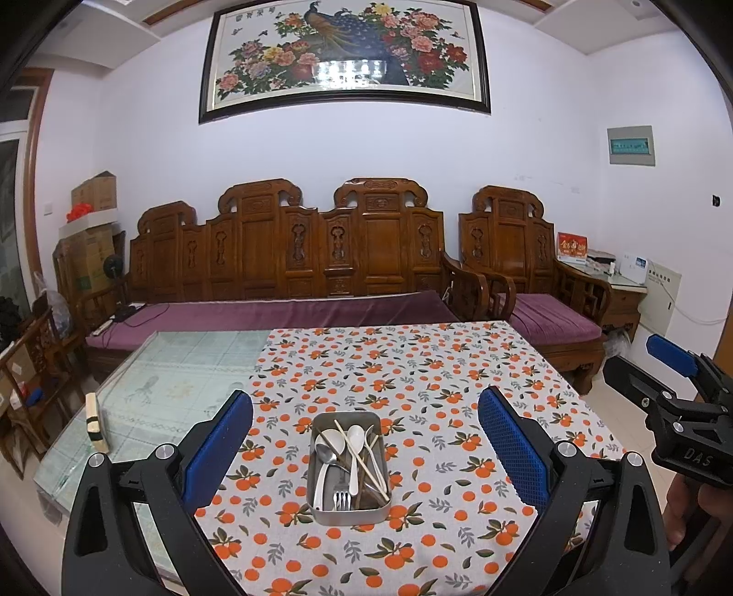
The segment joining the surface at (166, 367) and the surface at (191, 168) has a length of 1.36 m.
The segment joining the surface at (535, 126) and the surface at (359, 80) has a length of 1.17 m.
The segment joining the surface at (594, 265) and the surface at (157, 312) has a length of 2.82 m.
From where the picture was taken, the surface at (535, 126) is about 1.31 m away.
From the viewpoint of this photo, the surface at (594, 265) is 1.43 m away.
